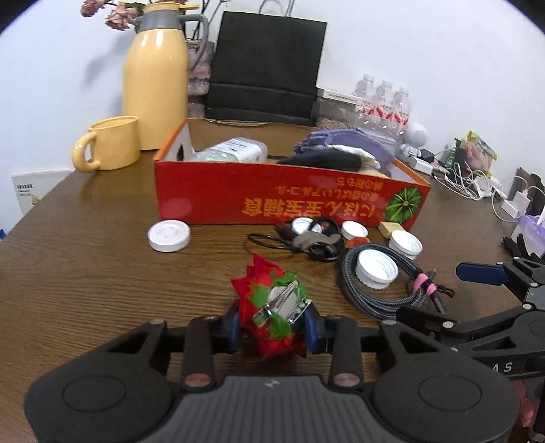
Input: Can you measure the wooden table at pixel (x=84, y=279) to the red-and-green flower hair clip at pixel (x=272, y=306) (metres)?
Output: 0.170
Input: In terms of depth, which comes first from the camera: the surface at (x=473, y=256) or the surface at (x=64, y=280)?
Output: surface at (x=64, y=280)
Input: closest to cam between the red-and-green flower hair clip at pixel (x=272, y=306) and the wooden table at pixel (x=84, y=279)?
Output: red-and-green flower hair clip
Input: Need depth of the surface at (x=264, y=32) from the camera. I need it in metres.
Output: 0.429
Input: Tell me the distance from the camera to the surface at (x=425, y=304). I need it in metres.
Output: 0.212
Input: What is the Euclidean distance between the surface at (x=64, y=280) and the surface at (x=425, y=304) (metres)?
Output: 0.340
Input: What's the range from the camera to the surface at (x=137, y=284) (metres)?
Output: 0.183
